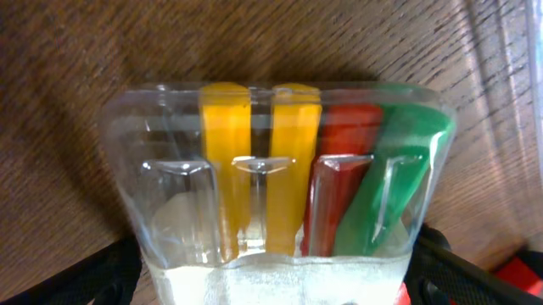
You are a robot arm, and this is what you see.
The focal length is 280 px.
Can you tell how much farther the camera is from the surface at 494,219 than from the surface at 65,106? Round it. The surface at 494,219 is farther by 0.04 m.
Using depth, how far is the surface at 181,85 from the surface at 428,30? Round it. They're about 0.06 m apart.
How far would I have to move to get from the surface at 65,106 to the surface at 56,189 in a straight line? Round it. The distance is about 0.03 m.
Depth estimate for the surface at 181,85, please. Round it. Somewhere near 0.07 m.
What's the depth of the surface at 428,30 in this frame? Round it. Roughly 0.07 m.
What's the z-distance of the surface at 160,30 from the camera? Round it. I'd say 0.06 m.
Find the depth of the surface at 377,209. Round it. About 0.06 m.
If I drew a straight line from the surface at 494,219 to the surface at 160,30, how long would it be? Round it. 0.13 m or so.
